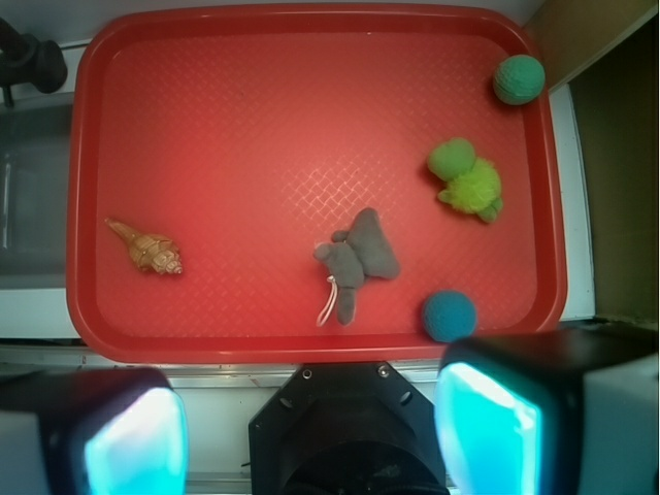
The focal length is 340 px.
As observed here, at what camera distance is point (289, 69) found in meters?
0.293

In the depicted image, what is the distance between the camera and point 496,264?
28.3 cm

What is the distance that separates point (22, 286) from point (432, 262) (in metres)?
0.365

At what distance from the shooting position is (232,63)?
29.3cm

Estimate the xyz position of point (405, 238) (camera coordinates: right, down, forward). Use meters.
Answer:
(0.077, -0.011, 0.283)

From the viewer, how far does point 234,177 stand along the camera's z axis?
0.286 meters

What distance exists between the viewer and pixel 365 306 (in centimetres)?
27.8

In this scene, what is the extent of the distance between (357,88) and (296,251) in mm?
152

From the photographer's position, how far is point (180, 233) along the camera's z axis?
28.1 cm

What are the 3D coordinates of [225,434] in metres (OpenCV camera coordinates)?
(-0.072, 0.150, 0.273)

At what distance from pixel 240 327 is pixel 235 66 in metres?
0.225

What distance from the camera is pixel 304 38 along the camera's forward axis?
0.968ft

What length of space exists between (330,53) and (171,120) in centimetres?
15.1

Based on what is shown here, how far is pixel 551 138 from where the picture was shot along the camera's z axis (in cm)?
27.6
